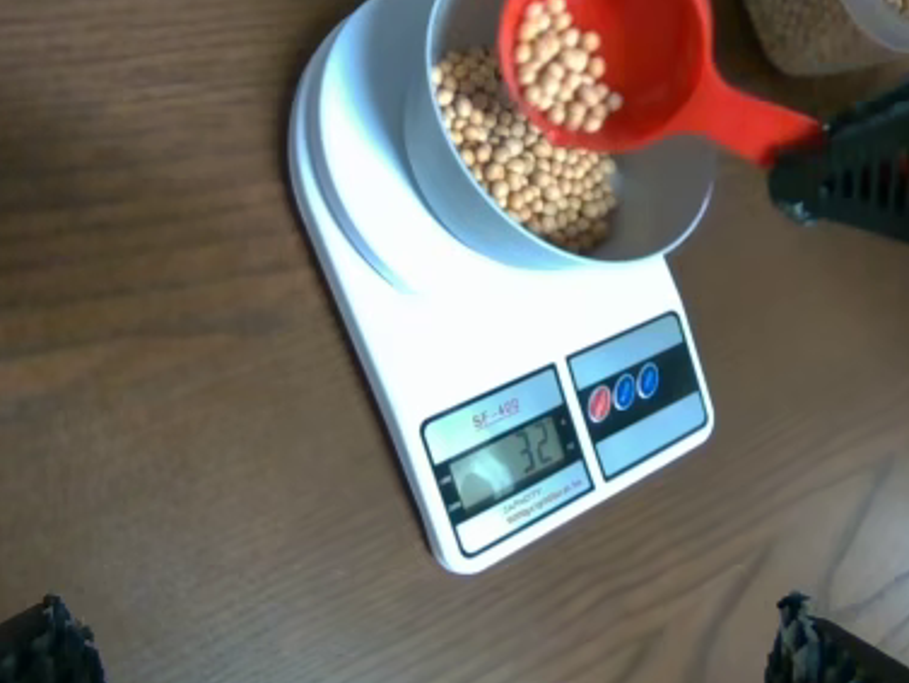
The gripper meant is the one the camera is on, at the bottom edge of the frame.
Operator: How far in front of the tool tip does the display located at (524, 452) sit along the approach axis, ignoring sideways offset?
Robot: 19.7 cm ahead.
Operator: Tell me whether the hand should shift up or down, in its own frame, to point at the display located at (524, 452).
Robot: Shift down.
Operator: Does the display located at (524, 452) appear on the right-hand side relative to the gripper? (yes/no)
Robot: yes
